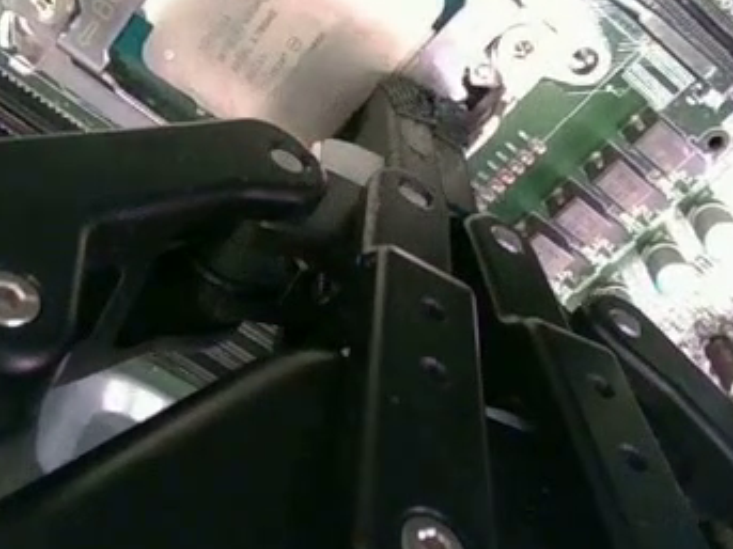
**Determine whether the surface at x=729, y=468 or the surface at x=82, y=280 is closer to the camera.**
surface at x=82, y=280

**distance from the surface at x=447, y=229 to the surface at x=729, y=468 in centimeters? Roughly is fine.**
5

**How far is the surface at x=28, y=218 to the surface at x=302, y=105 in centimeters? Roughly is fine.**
8

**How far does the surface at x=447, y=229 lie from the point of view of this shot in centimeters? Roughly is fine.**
12

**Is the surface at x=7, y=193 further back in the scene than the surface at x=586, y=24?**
Nope.

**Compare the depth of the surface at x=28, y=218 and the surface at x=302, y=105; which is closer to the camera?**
surface at x=28, y=218

